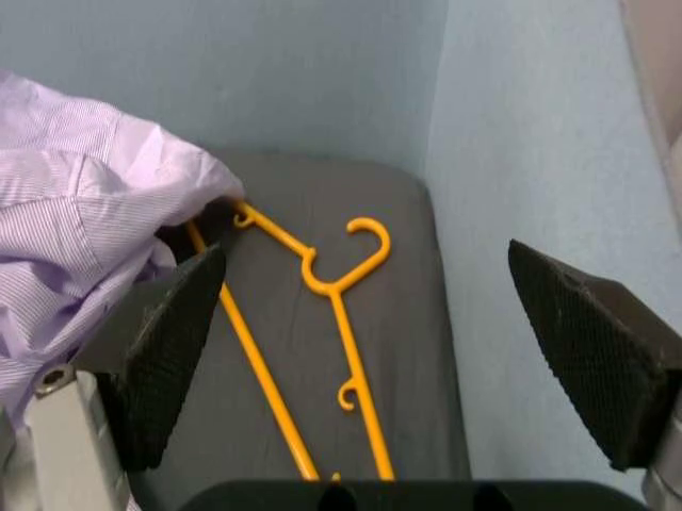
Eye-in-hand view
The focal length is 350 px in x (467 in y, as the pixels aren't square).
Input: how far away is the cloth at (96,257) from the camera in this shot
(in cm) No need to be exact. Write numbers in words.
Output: twenty-nine centimetres
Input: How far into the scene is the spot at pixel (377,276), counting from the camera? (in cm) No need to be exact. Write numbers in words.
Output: forty centimetres
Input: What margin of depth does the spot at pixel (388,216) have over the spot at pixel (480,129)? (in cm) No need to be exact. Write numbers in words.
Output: fifteen centimetres
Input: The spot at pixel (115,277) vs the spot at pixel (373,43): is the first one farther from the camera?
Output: nope
